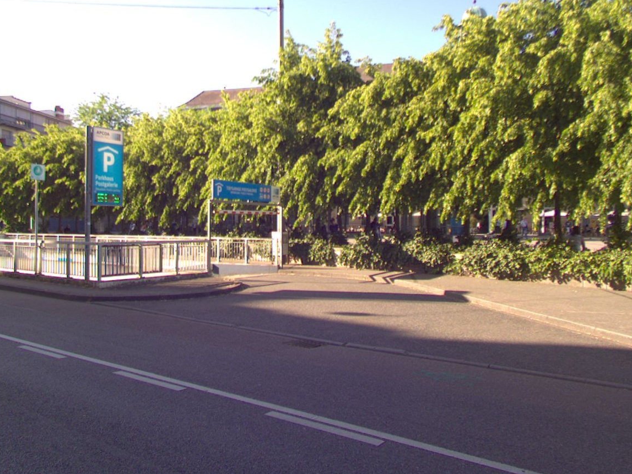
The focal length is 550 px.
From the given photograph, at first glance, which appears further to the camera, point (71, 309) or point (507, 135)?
point (507, 135)

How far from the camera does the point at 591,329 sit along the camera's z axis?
354 inches

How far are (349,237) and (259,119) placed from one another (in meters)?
5.51

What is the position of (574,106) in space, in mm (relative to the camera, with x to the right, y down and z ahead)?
(5831, -2931, 13587)

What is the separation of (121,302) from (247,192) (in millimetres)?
7190

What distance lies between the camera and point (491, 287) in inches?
544

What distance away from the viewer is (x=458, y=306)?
11484 mm

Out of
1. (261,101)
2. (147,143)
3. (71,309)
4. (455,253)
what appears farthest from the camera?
(147,143)

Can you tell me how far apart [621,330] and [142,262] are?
1023 centimetres

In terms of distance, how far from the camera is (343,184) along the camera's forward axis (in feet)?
61.9

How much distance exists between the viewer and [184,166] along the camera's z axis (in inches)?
1040

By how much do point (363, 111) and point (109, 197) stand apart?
27.9 feet

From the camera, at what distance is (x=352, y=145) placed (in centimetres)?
1851

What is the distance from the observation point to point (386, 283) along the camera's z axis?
52.1 ft

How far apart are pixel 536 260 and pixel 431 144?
419 cm

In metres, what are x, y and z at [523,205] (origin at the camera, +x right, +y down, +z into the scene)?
(5.18, -0.79, 15.00)

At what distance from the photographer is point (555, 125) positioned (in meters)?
15.4

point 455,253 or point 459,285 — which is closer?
point 459,285

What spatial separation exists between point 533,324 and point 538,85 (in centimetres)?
669

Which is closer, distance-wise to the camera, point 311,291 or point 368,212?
point 311,291

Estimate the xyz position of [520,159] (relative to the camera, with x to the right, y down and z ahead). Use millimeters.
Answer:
(4680, -1769, 13694)

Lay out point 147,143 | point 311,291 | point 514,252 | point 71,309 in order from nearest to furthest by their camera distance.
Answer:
point 71,309, point 311,291, point 514,252, point 147,143

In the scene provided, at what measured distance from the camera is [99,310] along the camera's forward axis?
10418 millimetres
